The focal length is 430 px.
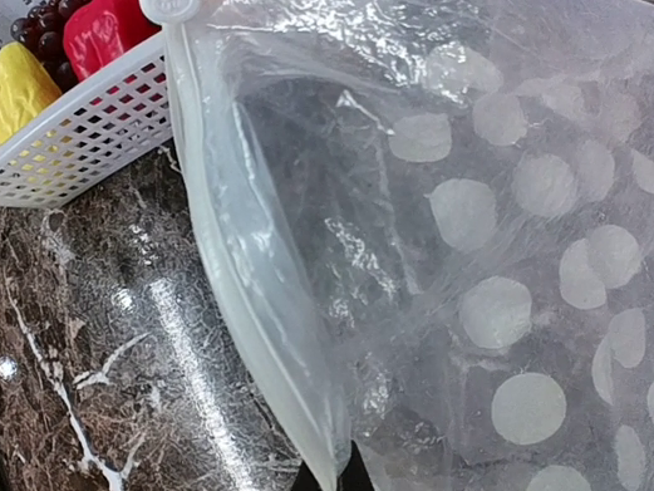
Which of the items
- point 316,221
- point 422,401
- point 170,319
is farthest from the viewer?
point 170,319

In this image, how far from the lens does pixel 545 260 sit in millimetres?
197

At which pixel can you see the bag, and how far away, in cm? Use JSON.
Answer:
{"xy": [505, 214], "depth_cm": 20.5}

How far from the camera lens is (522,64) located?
0.221m

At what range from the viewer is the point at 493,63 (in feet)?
0.728

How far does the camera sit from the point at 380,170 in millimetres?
217

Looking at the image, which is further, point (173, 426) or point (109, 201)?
point (109, 201)

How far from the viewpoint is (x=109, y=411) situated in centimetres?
22.9

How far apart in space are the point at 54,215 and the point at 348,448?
0.960ft

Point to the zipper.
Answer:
[198, 175]

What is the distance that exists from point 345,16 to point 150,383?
0.758 ft

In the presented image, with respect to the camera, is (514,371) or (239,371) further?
(239,371)

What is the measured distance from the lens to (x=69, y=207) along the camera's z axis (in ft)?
0.907

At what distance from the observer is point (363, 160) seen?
0.716ft

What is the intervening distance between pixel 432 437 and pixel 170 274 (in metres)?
0.170

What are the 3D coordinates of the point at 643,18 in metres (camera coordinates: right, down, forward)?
(0.225, -0.161, 0.218)

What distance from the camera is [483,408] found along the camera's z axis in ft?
0.603

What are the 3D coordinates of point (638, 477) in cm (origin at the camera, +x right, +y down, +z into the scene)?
(15.6, 11.7, 15.5)

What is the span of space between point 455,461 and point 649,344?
116mm
